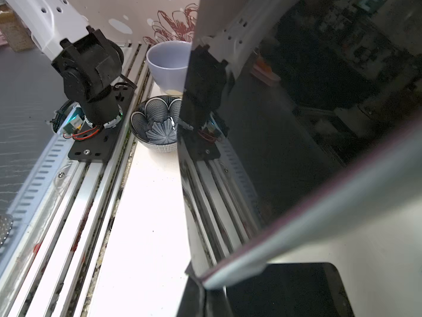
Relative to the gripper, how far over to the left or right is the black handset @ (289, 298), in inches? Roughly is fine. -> right: 4 in
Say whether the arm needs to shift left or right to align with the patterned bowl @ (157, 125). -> left
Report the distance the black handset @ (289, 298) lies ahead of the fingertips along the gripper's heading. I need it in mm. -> 78 mm
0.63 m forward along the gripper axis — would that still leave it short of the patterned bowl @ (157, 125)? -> no
